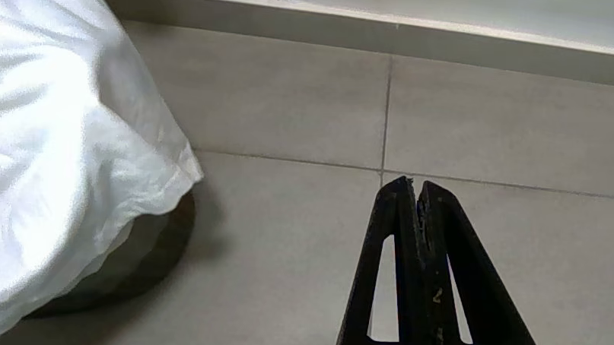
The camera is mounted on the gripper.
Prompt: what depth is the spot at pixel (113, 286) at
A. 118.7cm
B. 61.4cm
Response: B. 61.4cm

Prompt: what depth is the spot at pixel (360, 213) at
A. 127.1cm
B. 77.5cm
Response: B. 77.5cm

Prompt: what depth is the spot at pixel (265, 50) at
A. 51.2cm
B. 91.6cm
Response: B. 91.6cm

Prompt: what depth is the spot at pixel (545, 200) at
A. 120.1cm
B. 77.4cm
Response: B. 77.4cm

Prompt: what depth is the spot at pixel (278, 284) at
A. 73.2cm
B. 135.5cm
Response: A. 73.2cm

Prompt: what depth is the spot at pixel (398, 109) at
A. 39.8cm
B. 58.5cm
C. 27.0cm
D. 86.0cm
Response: D. 86.0cm

